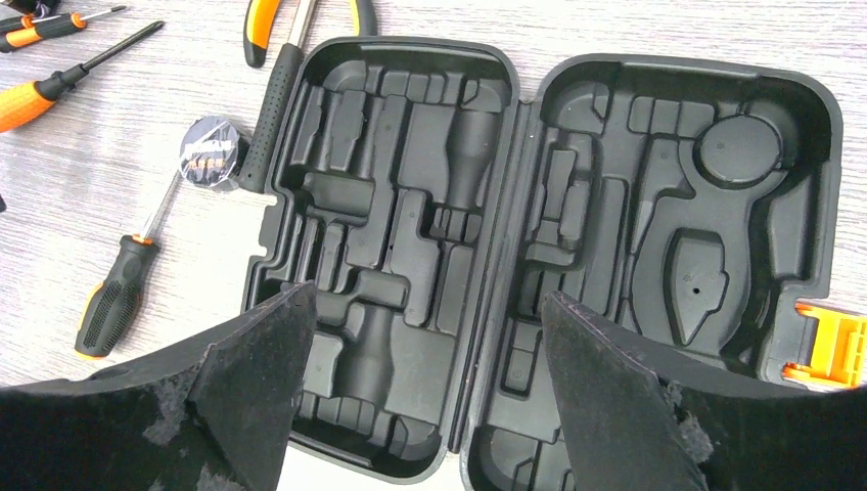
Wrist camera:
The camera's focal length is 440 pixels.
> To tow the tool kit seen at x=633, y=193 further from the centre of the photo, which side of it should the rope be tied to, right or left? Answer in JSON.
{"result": "right"}
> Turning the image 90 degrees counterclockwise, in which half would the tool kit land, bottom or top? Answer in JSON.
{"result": "top"}
